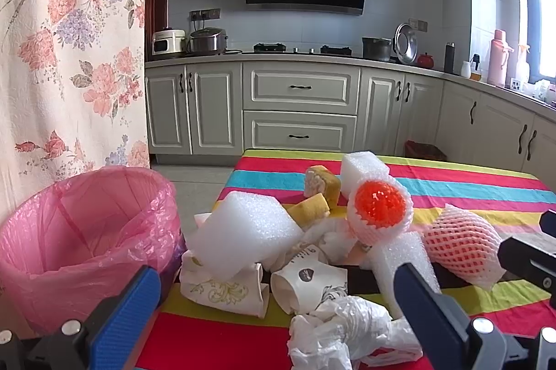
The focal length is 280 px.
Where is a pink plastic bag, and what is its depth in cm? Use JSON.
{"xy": [78, 241], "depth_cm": 36.9}
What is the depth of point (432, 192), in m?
0.470
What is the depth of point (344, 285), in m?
0.251
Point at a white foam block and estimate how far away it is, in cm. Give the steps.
Pixel: (249, 229)
Edge pixels: (217, 206), (263, 260)
Span in pixels = sqrt((263 - 217)^2 + (260 - 206)^2) = 71 px
Real span ≈ 5.8 cm
Depth = focal length * real span / span in pixels = 280 * 5.8 / 71 = 22.9 cm
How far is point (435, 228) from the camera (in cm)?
29.7
